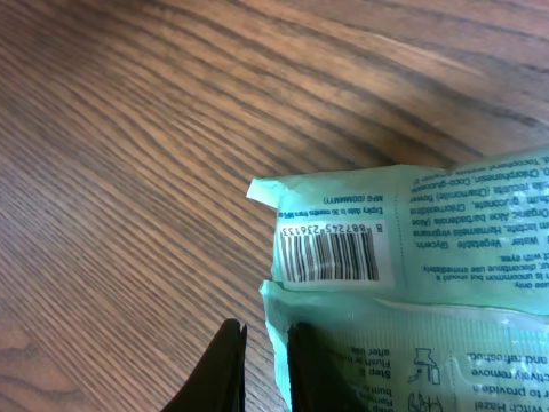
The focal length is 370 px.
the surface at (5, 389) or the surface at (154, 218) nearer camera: The surface at (154, 218).
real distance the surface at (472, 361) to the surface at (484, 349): 0.003 m.
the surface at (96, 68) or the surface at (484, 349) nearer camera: The surface at (484, 349).
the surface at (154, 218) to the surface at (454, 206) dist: 0.097 m.
